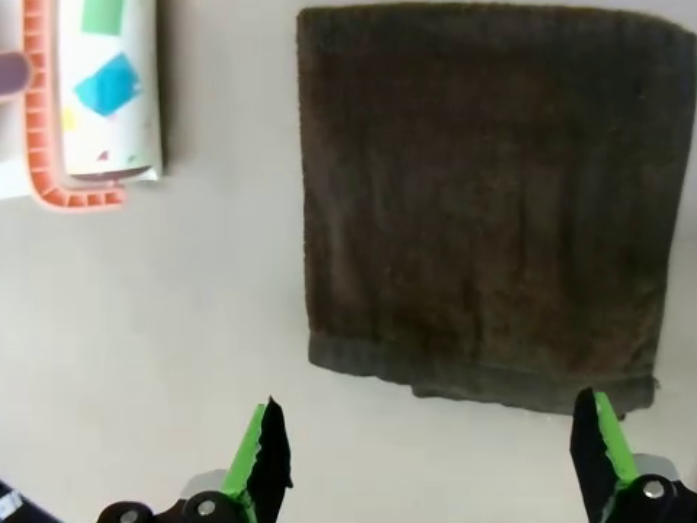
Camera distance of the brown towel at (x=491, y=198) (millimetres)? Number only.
197
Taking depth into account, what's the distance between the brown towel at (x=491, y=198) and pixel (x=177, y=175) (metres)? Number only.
0.157
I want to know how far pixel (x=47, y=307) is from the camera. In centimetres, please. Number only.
33.6
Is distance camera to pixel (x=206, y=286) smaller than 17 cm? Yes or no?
No
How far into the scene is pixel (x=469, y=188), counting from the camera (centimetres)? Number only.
20.0
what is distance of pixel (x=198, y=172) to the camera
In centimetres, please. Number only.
25.5
